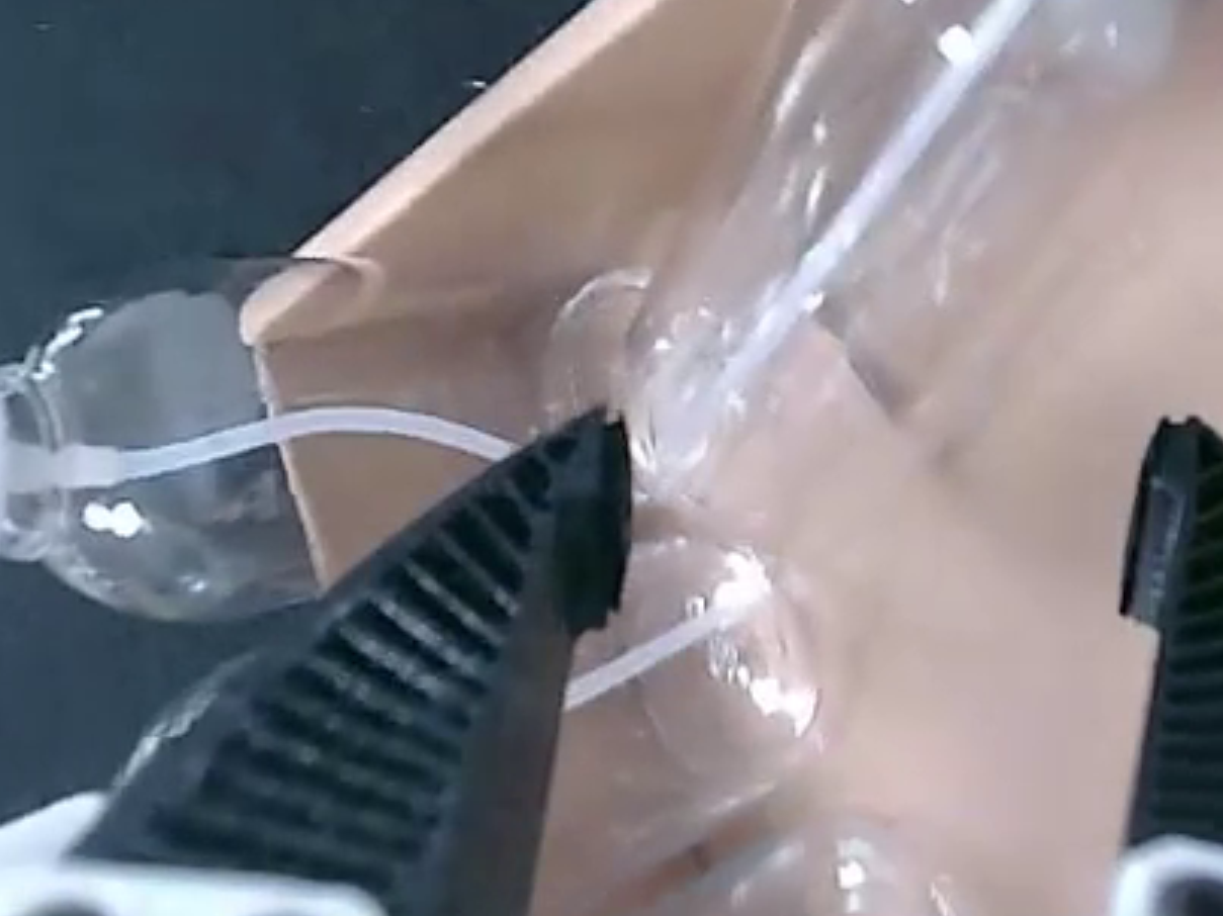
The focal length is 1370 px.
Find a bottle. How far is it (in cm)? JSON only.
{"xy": [116, 459], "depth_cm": 14.2}
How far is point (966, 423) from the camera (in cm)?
19.1
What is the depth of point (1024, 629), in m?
0.187
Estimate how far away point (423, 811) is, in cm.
8.7
